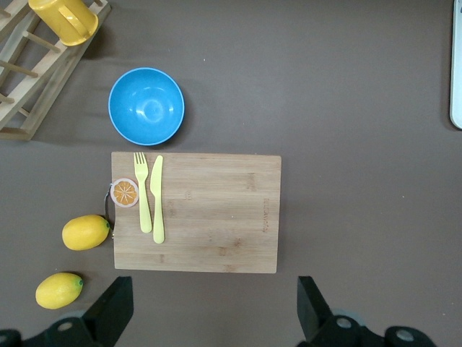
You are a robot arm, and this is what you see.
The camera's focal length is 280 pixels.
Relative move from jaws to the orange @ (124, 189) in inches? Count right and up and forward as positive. (-7.9, 0.1, 14.9)
